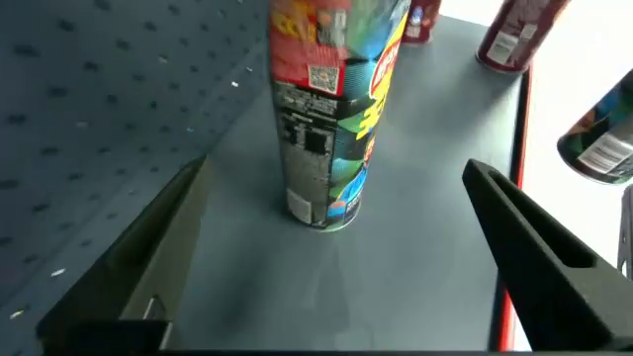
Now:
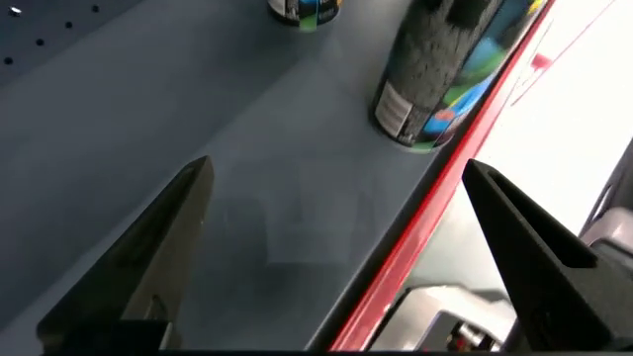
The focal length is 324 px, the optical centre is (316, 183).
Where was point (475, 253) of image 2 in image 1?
hidden
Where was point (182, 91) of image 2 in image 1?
[206, 333]
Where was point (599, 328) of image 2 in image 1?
on the gripper
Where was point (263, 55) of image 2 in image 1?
[281, 264]
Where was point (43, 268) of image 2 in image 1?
out of view
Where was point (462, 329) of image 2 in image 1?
out of view
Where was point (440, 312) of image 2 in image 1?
out of view
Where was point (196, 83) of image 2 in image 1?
[219, 318]
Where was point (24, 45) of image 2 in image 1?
[27, 328]
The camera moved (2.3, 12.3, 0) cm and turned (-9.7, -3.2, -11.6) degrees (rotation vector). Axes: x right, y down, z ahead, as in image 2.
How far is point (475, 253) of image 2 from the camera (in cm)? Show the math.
Same point in image 1: hidden, so can't triangulate
Estimated depth ≈ 121.6 cm
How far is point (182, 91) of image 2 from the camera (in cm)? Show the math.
Same point in image 1: (206, 333)
Lens distortion: small
Corrected for the turn = (206, 333) rotated by (9.7, 3.2, 11.6) degrees = (211, 248)
Shift in y = 248 - 91 = 157 px
Pixels from centre = 248 - 183 = 65 px
Depth = (focal length × move down - pixels from centre × move ahead) / shift = (324 × 12.3 - 65 × 0) / 157 = (3985.2 - 0) / 157 = 3985.2 / 157 = 25.4 cm
